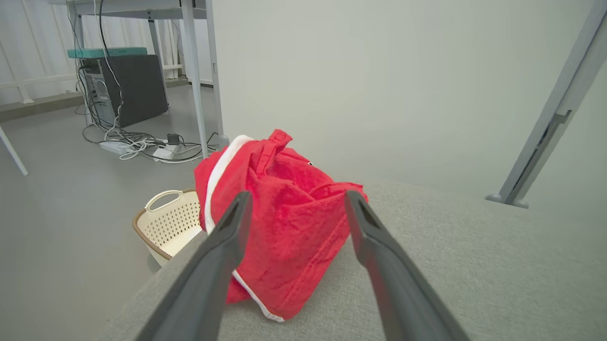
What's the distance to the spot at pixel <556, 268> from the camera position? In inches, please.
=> ~10.2 inches.
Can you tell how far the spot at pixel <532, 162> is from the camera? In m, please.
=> ~0.626 metres.
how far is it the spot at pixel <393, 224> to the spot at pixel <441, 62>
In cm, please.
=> ~52.2 centimetres.
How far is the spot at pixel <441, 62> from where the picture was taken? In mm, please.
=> ~599 millimetres.
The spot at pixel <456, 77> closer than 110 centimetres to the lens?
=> Yes.
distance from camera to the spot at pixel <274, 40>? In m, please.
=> ~0.718 metres.
